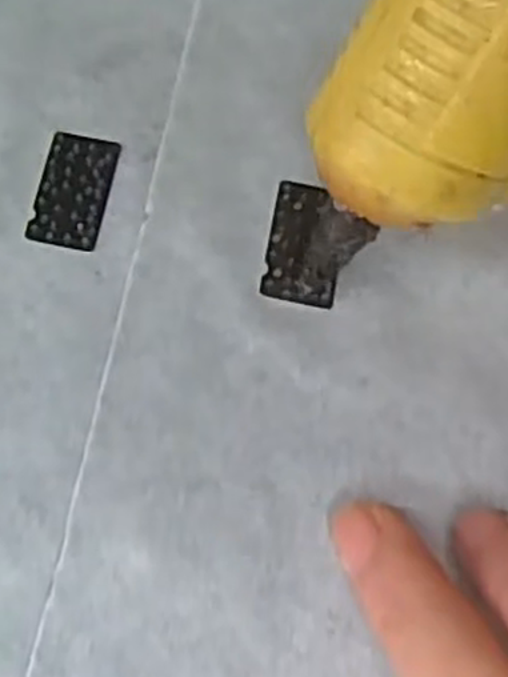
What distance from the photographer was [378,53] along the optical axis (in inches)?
6.83

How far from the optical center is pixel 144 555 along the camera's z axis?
19.0cm

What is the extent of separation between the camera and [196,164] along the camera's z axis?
22.3 cm

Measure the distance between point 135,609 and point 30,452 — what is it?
0.123ft

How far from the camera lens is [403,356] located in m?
0.211

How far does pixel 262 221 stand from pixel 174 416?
4.9 cm

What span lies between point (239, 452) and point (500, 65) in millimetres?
90

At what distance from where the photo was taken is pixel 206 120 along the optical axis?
0.227m

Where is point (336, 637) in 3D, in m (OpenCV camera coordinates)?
(0.015, 0.056, 0.191)

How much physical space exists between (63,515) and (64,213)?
0.220 ft

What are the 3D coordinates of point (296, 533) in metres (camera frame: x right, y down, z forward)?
(0.008, 0.038, 0.197)

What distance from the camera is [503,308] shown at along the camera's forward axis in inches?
8.51

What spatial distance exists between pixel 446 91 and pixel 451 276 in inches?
2.28

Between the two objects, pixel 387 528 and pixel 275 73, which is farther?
pixel 275 73

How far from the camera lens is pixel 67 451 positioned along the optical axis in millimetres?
196

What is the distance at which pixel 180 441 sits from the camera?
0.199 m

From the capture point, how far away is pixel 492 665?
0.543 ft

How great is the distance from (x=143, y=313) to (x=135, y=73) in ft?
0.207

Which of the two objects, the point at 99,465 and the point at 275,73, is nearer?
the point at 99,465

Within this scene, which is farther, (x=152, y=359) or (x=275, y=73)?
(x=275, y=73)

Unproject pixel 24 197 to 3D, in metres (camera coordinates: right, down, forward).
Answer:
(-0.052, -0.032, 0.215)
